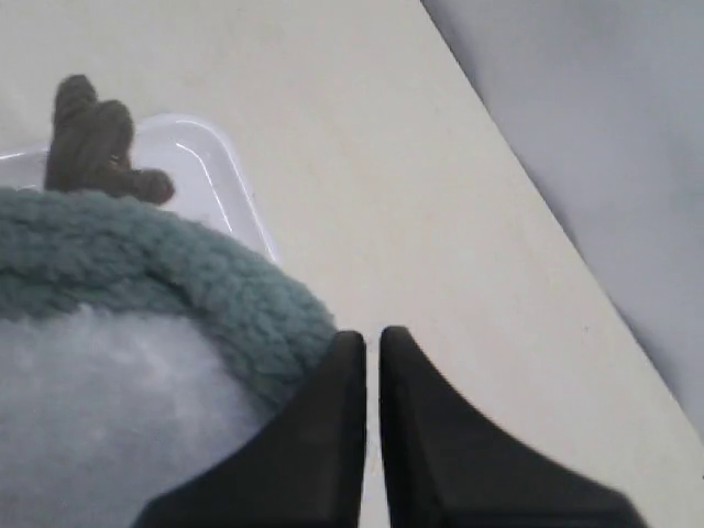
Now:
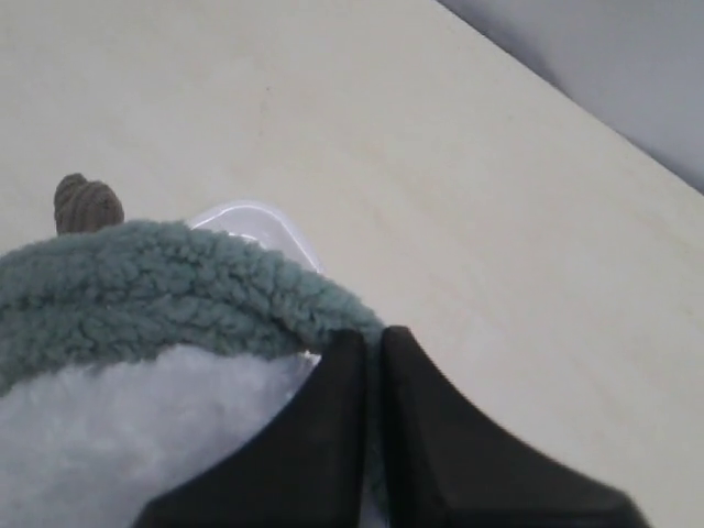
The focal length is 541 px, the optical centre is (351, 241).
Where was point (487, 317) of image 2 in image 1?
[379, 276]
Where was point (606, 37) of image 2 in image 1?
[531, 70]
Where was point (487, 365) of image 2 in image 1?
[370, 315]
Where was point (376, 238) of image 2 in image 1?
[306, 185]
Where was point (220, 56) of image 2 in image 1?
out of view
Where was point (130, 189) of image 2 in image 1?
[77, 69]
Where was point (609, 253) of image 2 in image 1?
[479, 246]
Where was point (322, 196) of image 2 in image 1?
[267, 133]
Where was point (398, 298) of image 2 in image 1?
[313, 244]
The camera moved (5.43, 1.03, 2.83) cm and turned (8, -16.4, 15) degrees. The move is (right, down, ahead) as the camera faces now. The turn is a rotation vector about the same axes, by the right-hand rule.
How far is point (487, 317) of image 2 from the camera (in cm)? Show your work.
Same point in image 1: (379, 276)
Lens distortion: small
With the camera's turn undone = (379, 276) rotated by (-8, 16.4, -15) degrees = (561, 327)
Shift in x = 561 - 487 = 74 px
Pixels from centre = 561 - 351 = 210 px
Depth = (focal length × move right - pixels from centre × move ahead) / shift = (541 × 5.43 - 210 × 2.83) / 74 = (2937.63 - 594.3) / 74 = 2343.33 / 74 = 31.7 cm
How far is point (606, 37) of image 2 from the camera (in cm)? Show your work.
Same point in image 1: (531, 70)
Lens distortion: small
With the camera's turn undone = (531, 70) rotated by (-8, 16.4, -15) degrees = (663, 67)
Shift in x = 663 - 606 = 57 px
Pixels from centre = 663 - 351 = 312 px
Depth = (focal length × move right - pixels from centre × move ahead) / shift = (541 × 5.43 - 312 × 2.83) / 57 = (2937.63 - 882.96) / 57 = 2054.67 / 57 = 36.0 cm
